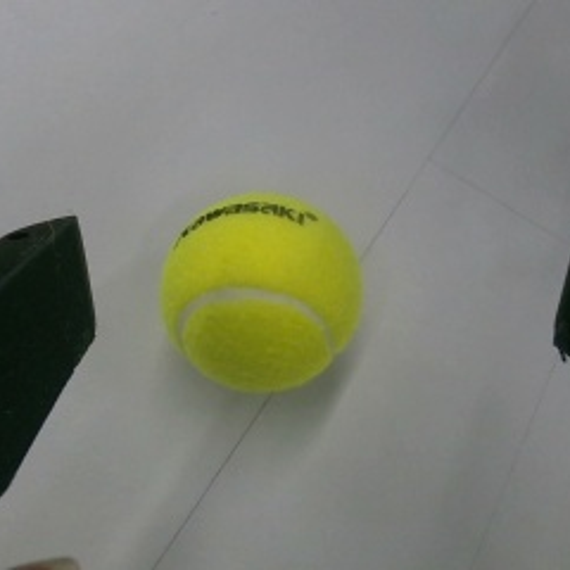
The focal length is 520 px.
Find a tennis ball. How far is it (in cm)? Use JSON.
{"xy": [262, 274], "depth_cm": 14.4}
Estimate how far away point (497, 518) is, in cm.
18.8
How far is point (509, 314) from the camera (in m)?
0.224
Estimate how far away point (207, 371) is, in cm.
16.0
